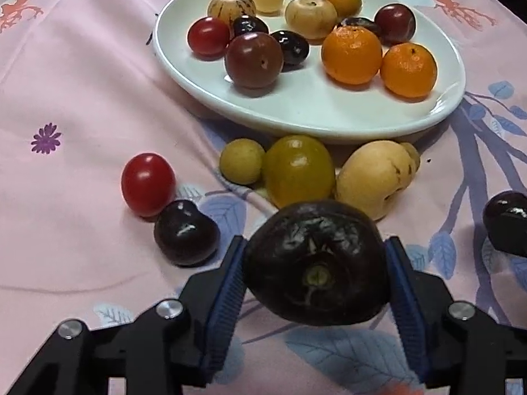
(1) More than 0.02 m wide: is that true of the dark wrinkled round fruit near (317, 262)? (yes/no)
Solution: yes
